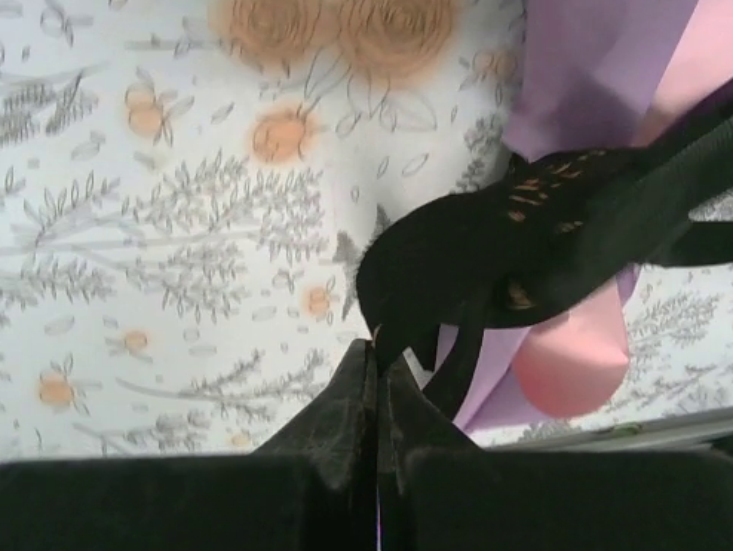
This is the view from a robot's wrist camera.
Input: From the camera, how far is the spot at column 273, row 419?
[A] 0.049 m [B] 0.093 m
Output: [B]
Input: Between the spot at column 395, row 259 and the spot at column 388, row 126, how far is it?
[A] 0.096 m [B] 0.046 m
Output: [A]
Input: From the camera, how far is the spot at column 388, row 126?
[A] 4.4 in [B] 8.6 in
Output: [B]
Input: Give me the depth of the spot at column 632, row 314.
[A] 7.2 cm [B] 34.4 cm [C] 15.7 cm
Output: [B]
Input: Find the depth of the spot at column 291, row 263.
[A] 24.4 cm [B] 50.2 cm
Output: [A]
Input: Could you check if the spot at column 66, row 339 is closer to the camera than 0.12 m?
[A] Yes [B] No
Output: [B]
